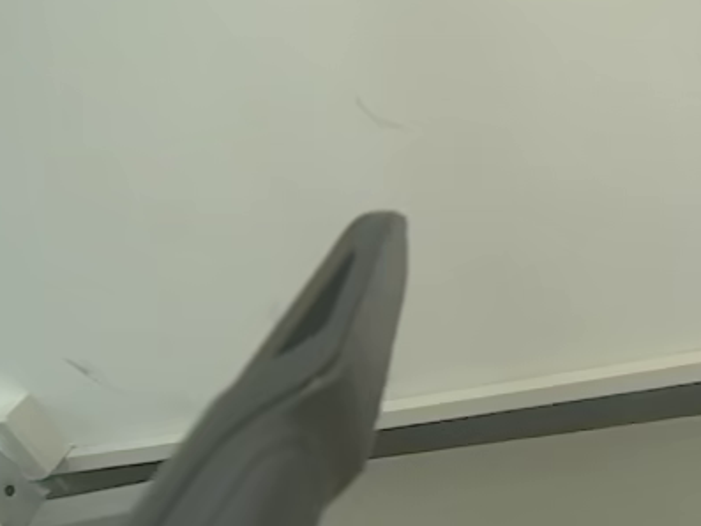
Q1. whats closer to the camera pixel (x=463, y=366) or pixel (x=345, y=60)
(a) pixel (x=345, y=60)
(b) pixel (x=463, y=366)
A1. a

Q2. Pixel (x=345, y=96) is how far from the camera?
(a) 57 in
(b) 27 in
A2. b

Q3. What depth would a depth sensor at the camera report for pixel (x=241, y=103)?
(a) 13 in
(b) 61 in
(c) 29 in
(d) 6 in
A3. c

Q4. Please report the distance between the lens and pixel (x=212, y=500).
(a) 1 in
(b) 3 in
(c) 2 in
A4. b

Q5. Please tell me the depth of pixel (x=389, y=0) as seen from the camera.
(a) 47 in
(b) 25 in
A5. b

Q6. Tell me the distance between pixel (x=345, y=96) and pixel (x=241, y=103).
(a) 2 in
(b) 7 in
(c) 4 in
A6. c

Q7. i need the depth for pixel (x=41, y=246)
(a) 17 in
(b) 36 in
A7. b

